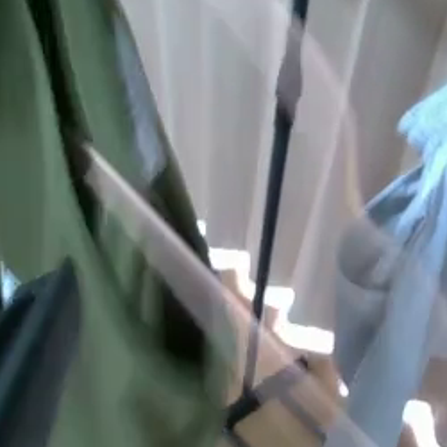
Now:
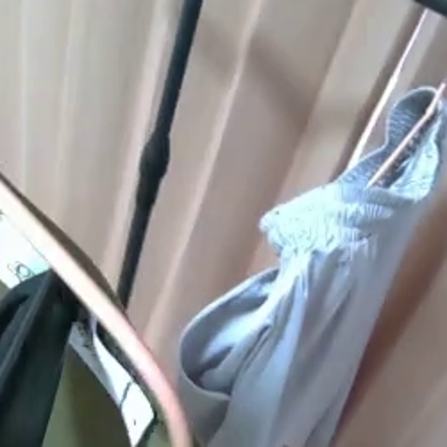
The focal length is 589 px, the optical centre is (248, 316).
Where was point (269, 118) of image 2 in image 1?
[402, 27]
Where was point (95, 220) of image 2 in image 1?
[242, 157]
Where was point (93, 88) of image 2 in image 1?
[230, 28]
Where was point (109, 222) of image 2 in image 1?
[255, 157]
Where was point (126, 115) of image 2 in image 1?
[262, 49]
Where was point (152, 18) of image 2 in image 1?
out of view
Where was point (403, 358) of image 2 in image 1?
out of view
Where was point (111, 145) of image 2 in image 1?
[251, 81]
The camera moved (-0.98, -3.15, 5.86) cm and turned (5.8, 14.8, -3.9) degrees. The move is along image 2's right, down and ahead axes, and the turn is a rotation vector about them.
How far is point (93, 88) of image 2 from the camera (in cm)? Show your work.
Match in image 1: (230, 28)
Lens distortion: small
With the camera's turn undone = (230, 28) rotated by (-5.8, -14.8, 3.9) degrees = (95, 84)
Parallax in y = 84 − 88 = -4 px, too small to triangulate
Estimated depth ≈ 99.2 cm
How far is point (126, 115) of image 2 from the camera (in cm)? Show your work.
Match in image 1: (262, 49)
Lens distortion: small
With the camera's turn undone = (262, 49) rotated by (-5.8, -14.8, 3.9) degrees = (126, 109)
Parallax in y = 109 − 115 = -6 px, too small to triangulate
Estimated depth ≈ 96.0 cm
